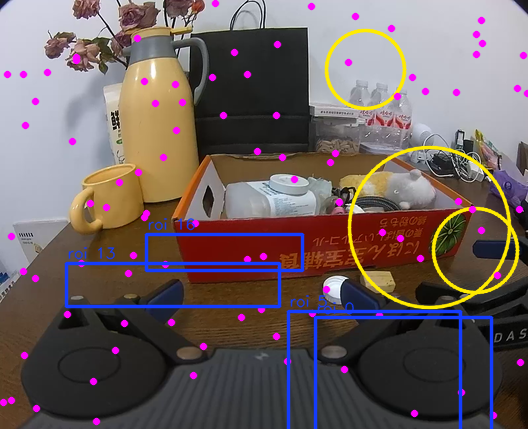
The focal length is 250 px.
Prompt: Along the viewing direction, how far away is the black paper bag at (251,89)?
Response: approx. 465 millimetres

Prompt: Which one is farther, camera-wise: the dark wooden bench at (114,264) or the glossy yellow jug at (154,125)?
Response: the glossy yellow jug

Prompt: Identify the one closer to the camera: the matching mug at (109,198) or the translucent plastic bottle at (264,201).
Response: the translucent plastic bottle

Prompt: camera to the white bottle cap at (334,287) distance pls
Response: approx. 207 millimetres

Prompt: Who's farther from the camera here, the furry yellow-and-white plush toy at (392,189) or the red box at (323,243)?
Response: the furry yellow-and-white plush toy

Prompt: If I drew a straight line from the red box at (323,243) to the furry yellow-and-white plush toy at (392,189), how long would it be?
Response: approx. 149 millimetres

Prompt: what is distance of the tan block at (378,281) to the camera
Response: approx. 206 millimetres

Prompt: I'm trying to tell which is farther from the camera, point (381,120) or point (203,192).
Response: point (381,120)

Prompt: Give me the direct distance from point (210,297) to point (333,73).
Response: approx. 604 millimetres

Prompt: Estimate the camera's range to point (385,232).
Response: approx. 211 millimetres

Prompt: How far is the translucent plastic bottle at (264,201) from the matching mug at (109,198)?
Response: approx. 237 millimetres

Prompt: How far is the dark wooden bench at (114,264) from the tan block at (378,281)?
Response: approx. 288 millimetres

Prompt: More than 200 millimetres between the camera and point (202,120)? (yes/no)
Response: yes

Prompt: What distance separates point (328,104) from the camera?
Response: approx. 577 millimetres

